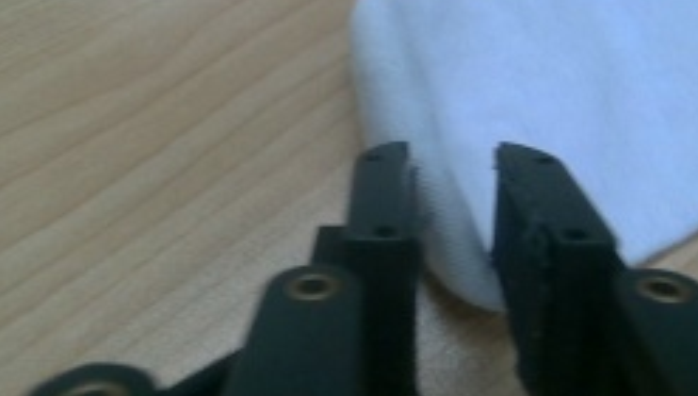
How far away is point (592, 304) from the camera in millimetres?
75

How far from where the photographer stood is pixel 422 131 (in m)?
0.119

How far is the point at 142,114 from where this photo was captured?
0.144 metres

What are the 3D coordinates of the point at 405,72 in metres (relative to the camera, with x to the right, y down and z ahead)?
(0.012, -0.026, 0.129)

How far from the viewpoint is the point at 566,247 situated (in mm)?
74

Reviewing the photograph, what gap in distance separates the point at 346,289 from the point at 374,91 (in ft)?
0.214

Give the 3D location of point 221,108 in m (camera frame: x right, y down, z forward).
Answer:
(-0.029, -0.020, 0.144)

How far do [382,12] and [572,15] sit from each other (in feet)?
0.156

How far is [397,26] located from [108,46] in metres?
0.070

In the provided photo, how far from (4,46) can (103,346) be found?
81mm

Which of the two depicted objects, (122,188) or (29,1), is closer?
(122,188)

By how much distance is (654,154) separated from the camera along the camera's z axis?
0.131m

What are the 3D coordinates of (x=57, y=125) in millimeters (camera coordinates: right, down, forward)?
(-64, -16, 144)

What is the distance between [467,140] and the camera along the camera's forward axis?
0.411ft

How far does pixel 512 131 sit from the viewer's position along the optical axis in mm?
127

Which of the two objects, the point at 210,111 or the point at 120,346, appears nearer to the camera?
the point at 120,346

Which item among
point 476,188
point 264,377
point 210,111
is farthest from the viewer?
point 210,111

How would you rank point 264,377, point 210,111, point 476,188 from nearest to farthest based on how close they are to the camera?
point 264,377
point 476,188
point 210,111

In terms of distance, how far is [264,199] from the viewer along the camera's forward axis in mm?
133

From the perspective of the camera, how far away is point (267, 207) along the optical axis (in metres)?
0.132
